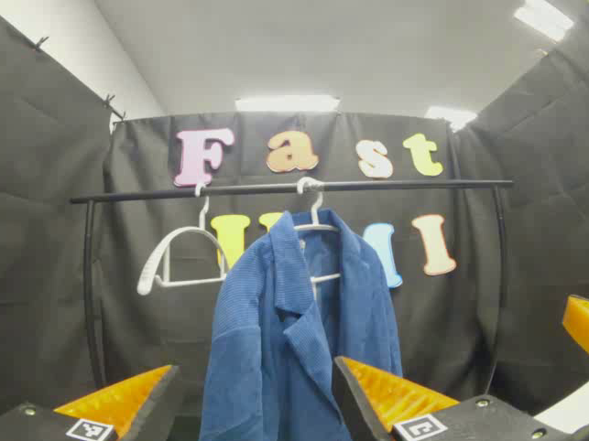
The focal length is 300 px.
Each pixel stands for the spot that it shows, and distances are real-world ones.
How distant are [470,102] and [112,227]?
3.400 metres

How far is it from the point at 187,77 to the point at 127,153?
5.556 feet

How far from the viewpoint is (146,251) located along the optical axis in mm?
1074

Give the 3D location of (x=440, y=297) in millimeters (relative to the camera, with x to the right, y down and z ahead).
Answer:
(646, 379, 1130)

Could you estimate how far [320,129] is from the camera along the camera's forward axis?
4.525 ft

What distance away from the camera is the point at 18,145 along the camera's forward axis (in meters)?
0.631

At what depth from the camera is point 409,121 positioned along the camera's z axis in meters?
1.361

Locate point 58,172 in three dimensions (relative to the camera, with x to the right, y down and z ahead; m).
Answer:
(-0.906, -0.213, 0.848)

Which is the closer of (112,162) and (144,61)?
(112,162)

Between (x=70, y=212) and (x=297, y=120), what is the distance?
1.154 m

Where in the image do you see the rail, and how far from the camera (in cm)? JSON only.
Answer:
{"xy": [292, 188], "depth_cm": 50.8}

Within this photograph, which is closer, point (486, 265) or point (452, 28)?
point (486, 265)

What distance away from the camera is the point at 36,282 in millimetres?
682

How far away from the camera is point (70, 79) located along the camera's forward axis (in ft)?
2.899

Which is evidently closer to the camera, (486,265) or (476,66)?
(486,265)

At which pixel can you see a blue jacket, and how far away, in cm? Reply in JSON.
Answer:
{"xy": [278, 359], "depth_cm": 37.2}

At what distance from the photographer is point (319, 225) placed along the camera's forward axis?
1.634 ft

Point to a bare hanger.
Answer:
(178, 253)

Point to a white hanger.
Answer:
[315,223]

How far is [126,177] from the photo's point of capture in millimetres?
1166

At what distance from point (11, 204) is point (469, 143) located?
6.386 feet
